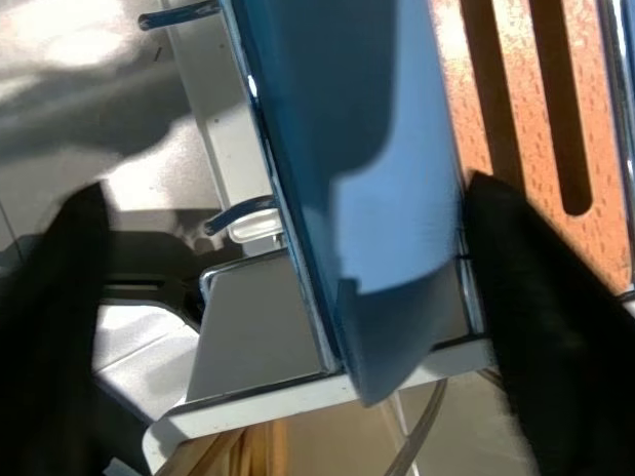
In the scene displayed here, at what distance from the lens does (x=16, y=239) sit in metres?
0.81

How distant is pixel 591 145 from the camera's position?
18.8 centimetres

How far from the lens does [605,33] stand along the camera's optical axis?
7.00 inches

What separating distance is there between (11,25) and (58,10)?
2.28 inches

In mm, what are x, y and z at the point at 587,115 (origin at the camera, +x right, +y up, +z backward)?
(70, 33, -186)

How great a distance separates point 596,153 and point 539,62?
29mm

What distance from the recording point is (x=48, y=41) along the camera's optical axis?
0.73 m

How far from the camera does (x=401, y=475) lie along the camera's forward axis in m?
0.24

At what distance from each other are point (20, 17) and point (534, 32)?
27.35 inches

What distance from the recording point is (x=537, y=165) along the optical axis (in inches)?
7.64

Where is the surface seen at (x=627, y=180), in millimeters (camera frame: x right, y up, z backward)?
(83, 16, -193)

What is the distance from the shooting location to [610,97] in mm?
184

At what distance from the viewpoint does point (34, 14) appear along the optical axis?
0.72 meters

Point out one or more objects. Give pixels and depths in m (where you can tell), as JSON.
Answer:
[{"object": "slotted wooden strip", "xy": [533, 62], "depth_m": 0.183}, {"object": "white caddy", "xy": [291, 391]}, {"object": "light-blue plate", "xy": [332, 62]}]
